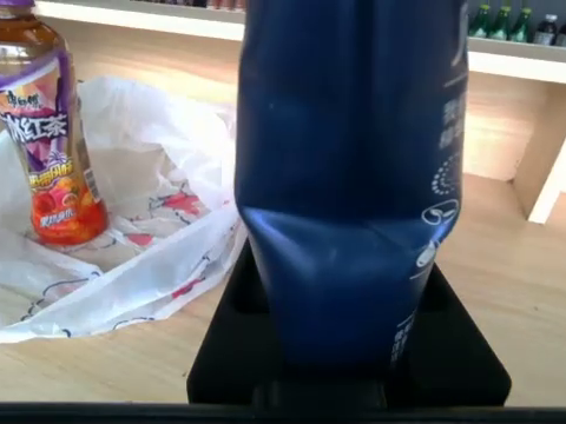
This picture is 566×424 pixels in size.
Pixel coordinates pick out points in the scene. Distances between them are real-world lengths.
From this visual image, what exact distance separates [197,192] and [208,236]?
0.425 feet

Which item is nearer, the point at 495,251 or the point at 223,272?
the point at 223,272

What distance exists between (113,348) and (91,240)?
138 millimetres

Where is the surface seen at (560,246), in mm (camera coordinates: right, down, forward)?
(312, 39, 427)

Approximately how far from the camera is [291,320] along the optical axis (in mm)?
63

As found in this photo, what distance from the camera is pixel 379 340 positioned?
6.3 centimetres

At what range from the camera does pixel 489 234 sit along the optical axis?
1.436ft

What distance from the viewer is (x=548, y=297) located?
1.176 ft

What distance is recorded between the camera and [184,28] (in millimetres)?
482

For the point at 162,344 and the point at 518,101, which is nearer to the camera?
the point at 162,344

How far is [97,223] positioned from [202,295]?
137 mm

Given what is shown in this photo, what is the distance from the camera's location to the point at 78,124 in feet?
1.12

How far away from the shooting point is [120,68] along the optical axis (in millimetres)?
670

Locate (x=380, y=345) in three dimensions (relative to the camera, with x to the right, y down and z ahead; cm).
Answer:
(1.6, 2.2, 6.3)

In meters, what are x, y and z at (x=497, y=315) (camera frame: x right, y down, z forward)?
(0.188, 0.091, 0.336)

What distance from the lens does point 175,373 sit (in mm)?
272

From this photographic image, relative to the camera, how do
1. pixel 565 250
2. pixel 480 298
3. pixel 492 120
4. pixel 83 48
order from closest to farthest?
pixel 480 298
pixel 565 250
pixel 492 120
pixel 83 48

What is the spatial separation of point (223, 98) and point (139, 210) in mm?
272

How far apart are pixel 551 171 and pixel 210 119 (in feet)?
1.31

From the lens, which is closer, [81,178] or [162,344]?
[162,344]

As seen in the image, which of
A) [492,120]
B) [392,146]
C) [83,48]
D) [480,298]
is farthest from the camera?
[83,48]

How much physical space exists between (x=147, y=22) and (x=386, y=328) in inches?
21.10

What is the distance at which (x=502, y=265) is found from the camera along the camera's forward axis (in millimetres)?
394
